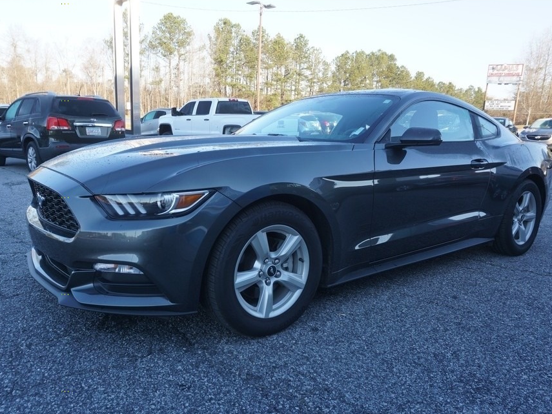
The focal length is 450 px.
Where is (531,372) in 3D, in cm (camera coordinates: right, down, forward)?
(130, 84, 231)

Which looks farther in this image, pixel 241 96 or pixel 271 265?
pixel 241 96

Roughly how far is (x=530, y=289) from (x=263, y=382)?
244cm

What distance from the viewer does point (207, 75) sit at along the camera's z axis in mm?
52748

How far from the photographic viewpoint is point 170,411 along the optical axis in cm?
188

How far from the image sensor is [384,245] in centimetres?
305

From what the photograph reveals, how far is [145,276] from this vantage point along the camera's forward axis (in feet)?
7.13

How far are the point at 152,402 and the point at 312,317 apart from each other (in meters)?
1.20

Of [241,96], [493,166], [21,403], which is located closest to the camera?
[21,403]

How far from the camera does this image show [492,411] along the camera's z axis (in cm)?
197

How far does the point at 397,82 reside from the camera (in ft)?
264

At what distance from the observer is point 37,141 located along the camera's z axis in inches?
345

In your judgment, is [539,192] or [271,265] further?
[539,192]

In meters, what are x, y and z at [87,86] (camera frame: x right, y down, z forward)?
(-25.43, -16.18, 60.32)

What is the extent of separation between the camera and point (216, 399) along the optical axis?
1973mm

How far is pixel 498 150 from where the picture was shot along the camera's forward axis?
4006 millimetres

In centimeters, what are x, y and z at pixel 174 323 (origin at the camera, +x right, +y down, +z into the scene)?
(-61, 70, 267)

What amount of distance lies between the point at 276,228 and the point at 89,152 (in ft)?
4.33

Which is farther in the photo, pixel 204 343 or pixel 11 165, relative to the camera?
pixel 11 165

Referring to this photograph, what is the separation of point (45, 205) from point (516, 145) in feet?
13.0

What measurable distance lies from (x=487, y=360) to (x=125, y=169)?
2146mm

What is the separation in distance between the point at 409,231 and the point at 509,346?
37.8 inches

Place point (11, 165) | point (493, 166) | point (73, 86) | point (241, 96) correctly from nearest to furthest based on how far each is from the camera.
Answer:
point (493, 166)
point (11, 165)
point (241, 96)
point (73, 86)
